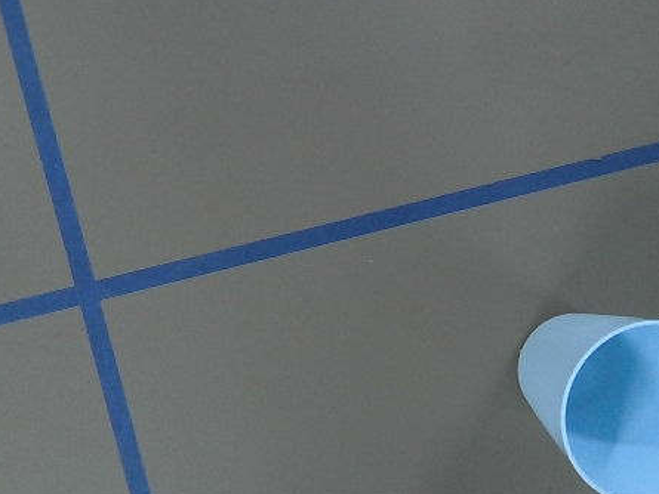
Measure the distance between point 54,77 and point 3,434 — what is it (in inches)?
7.00

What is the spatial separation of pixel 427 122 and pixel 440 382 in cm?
13.5

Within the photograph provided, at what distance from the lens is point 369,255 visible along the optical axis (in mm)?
352

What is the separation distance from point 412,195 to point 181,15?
0.145 metres

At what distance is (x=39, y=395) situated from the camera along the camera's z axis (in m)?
0.343

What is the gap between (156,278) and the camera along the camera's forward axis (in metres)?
0.345

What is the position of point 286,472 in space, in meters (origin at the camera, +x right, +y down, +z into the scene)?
(-0.022, 0.117, 0.355)

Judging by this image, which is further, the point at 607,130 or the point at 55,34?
the point at 607,130

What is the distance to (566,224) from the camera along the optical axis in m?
0.359

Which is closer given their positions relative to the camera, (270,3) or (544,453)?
(270,3)

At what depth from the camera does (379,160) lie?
1.147 feet

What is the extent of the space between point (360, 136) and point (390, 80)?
32 mm

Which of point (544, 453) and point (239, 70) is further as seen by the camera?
point (544, 453)

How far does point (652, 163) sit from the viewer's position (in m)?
0.361

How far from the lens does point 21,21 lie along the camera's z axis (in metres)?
0.332

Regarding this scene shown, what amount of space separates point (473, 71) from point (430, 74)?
22 mm

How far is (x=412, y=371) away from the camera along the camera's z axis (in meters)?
0.357

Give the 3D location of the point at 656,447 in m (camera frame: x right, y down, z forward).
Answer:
(0.149, 0.092, 0.312)

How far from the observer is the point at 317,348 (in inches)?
13.89

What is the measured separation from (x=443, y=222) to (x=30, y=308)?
211 mm

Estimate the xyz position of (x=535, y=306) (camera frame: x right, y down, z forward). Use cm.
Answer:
(10.8, 3.2, 36.1)
